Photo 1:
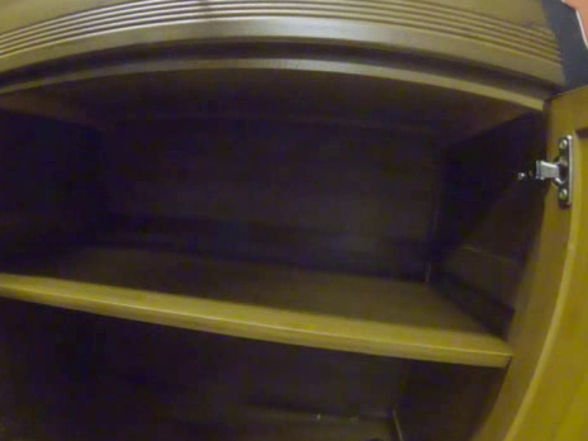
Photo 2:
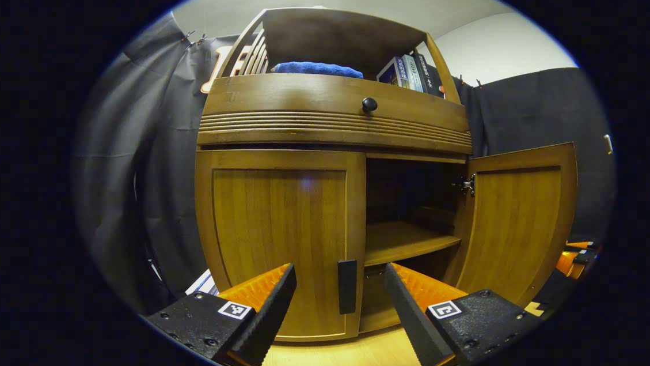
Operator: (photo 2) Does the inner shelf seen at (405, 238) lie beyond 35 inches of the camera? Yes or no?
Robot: No.
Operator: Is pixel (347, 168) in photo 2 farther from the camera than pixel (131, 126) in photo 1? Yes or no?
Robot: No.
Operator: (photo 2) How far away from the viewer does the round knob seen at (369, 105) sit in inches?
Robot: About 10.6 inches.
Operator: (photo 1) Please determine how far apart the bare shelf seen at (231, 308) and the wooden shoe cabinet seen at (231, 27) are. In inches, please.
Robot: About 9.7 inches.
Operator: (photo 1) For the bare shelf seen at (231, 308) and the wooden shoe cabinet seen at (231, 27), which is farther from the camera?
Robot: The bare shelf.
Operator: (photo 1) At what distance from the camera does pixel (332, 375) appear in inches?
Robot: About 24.8 inches.
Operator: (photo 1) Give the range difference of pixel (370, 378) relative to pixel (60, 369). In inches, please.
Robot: About 5.2 inches.
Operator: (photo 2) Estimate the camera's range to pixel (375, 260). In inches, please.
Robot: About 11.9 inches.
